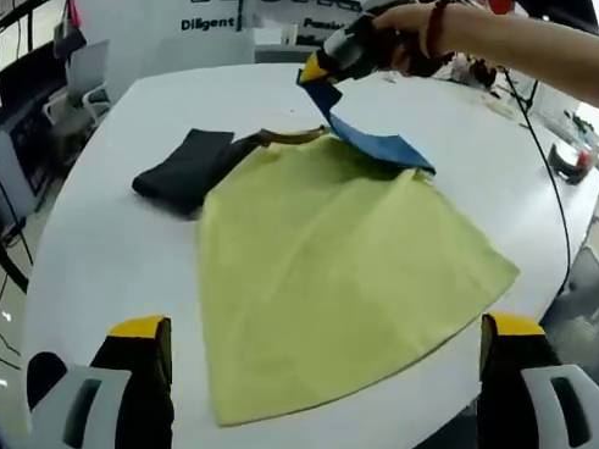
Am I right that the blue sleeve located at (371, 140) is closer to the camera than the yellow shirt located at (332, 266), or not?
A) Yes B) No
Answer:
B) No
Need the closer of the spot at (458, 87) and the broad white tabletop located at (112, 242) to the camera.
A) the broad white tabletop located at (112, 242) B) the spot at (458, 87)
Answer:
A) the broad white tabletop located at (112, 242)
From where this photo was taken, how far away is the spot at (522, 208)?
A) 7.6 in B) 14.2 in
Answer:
B) 14.2 in
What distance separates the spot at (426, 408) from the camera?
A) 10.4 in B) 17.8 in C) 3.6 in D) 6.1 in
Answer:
D) 6.1 in
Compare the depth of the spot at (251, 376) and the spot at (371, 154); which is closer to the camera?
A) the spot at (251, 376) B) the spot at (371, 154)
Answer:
A) the spot at (251, 376)
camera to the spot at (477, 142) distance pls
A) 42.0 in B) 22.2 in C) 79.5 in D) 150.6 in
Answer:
B) 22.2 in
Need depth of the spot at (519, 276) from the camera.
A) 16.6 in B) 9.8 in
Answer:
B) 9.8 in
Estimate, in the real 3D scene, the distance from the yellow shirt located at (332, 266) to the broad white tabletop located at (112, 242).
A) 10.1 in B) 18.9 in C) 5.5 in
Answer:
A) 10.1 in
